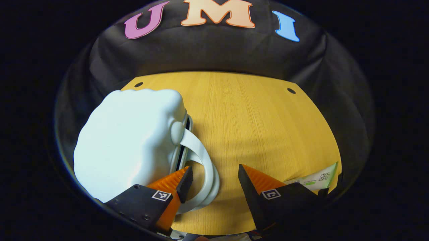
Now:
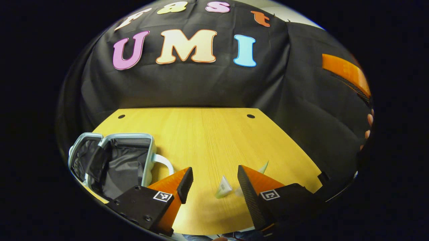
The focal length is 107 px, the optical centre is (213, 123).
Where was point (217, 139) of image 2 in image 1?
[262, 113]
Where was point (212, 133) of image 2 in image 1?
[256, 106]
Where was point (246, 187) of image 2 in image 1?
on the gripper
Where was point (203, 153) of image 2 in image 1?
[250, 131]
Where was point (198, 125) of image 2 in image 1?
[239, 94]
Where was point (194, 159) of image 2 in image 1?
[241, 138]
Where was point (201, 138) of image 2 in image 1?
[246, 111]
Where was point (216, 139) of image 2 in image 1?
[262, 114]
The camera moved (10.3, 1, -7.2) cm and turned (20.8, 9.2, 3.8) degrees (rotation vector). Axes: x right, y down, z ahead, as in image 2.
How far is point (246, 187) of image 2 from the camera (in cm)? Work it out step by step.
Same point in image 1: it moves with the camera, so can't triangulate
Depth by eye ≈ 9.0 cm
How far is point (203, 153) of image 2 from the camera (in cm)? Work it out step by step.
Same point in image 1: (250, 131)
Lens distortion: too large to triangulate
Depth by eye ≈ 36.0 cm
